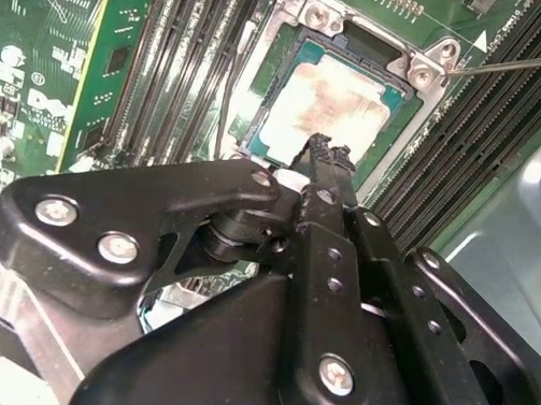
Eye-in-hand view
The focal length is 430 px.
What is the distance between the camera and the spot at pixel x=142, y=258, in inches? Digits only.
2.8
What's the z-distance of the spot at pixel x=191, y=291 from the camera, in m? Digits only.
0.241
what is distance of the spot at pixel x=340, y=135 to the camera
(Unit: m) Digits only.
0.174
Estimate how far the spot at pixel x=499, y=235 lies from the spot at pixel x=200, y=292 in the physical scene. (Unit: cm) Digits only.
15.7
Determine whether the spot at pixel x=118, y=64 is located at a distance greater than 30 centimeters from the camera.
no
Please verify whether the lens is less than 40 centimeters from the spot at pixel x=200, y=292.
yes
